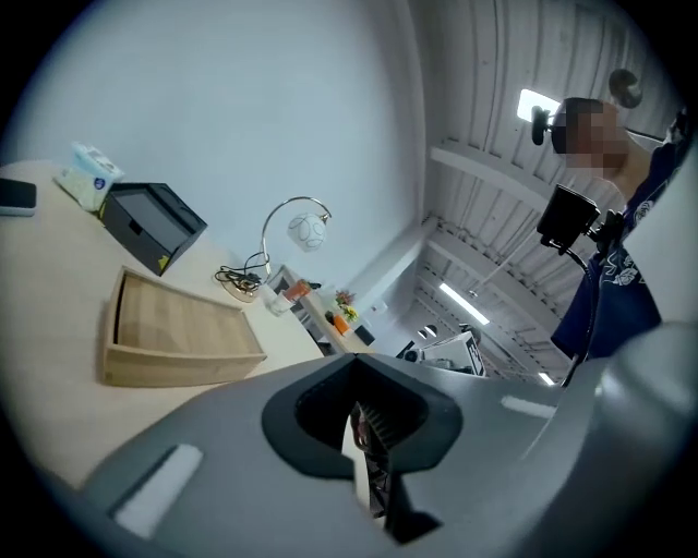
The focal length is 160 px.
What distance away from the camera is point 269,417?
0.044 metres

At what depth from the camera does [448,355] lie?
0.195 m

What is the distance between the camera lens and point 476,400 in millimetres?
47

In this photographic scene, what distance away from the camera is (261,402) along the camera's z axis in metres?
0.051

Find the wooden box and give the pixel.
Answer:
(175, 331)
